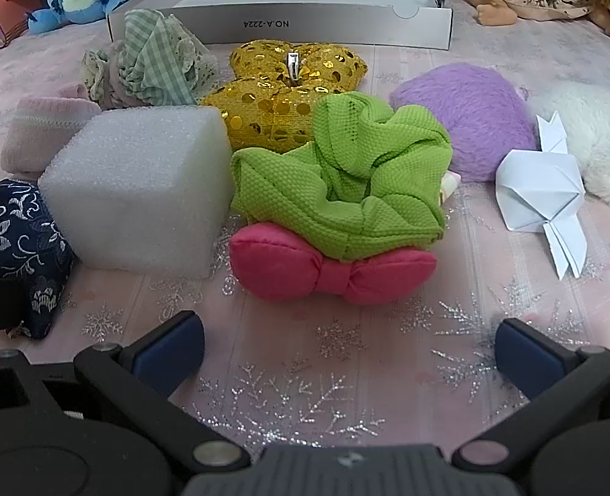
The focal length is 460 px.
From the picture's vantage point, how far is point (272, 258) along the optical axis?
0.136 metres

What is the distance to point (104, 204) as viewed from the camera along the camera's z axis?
0.501ft

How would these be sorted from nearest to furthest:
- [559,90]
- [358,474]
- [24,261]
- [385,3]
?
[358,474]
[24,261]
[559,90]
[385,3]

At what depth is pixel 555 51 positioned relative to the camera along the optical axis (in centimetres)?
33.9

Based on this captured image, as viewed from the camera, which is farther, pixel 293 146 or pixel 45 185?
pixel 293 146

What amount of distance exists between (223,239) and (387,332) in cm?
7.7

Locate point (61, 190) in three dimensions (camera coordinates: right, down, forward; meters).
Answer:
(-0.091, -0.019, 0.152)

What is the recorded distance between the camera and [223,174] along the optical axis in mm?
178

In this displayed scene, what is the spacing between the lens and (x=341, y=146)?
15.3 centimetres

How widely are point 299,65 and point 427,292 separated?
139mm

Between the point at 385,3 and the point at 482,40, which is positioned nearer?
the point at 482,40

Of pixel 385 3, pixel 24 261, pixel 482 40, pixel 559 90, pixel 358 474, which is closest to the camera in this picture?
pixel 358 474

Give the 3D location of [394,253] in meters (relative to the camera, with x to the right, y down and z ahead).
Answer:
(0.027, 0.002, 0.136)

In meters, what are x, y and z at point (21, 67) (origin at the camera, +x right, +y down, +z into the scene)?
(-0.288, -0.170, 0.366)

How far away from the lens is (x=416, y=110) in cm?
15.9

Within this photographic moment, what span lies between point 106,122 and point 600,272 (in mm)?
219

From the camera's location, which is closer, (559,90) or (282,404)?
(282,404)

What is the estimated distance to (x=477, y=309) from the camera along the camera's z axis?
0.160 meters

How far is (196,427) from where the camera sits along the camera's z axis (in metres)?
0.066

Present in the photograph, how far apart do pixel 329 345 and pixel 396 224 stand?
48 mm

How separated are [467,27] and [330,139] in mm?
312

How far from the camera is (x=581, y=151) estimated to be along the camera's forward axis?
0.185 m
